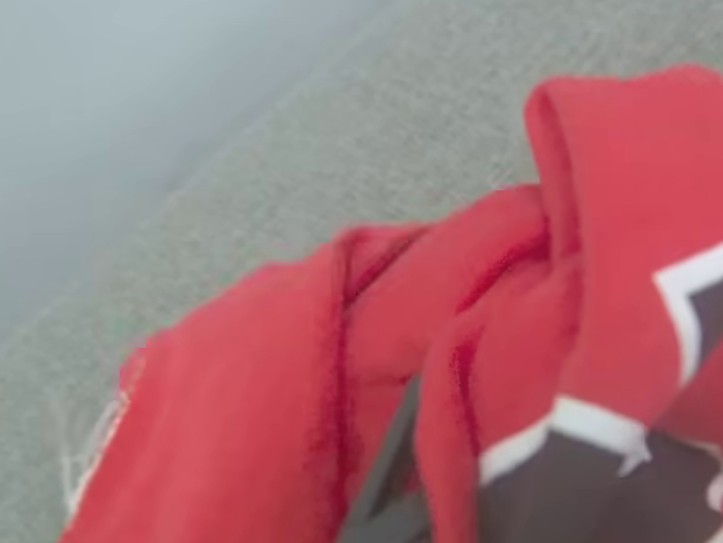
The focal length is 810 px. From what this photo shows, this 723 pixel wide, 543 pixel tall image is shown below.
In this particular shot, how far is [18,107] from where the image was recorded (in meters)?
0.35

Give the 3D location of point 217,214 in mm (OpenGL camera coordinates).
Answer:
(-39, 15, -232)

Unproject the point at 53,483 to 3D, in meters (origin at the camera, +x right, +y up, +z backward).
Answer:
(-0.070, -0.049, -0.195)

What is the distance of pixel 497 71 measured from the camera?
0.24 meters

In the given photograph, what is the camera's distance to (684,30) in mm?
229

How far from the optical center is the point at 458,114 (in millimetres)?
231

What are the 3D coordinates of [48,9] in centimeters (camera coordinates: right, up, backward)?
(-11.6, 9.8, -33.3)

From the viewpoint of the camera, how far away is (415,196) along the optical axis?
216 millimetres

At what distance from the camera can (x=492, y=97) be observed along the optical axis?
231 mm

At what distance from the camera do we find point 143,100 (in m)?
0.38

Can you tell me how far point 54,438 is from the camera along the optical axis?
202mm

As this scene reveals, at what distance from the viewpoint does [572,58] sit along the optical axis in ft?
0.76
